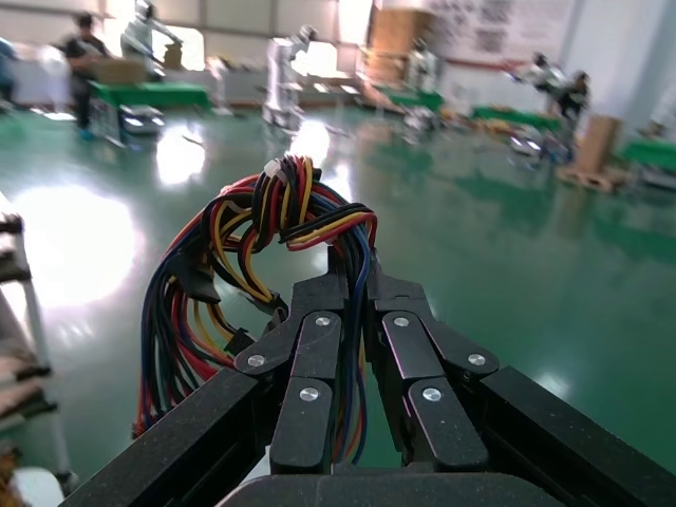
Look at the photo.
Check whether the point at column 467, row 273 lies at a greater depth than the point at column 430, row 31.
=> Nope.
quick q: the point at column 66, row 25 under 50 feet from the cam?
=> Yep.
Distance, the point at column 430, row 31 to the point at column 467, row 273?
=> 28.5 feet.
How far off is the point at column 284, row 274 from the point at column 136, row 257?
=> 3.1 feet.
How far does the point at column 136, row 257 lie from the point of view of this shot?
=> 9.3 feet.
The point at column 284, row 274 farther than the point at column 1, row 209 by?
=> 6.1 feet.
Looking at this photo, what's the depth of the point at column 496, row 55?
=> 30.0 feet.
